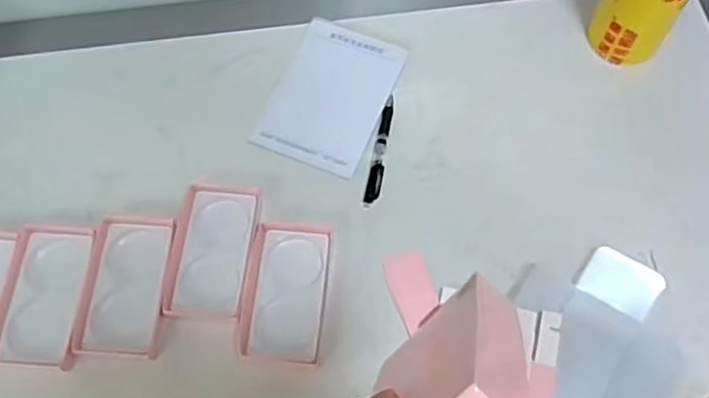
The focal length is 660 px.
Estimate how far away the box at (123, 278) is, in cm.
68.3
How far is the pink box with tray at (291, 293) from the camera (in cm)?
67.9
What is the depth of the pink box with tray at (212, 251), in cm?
69.9
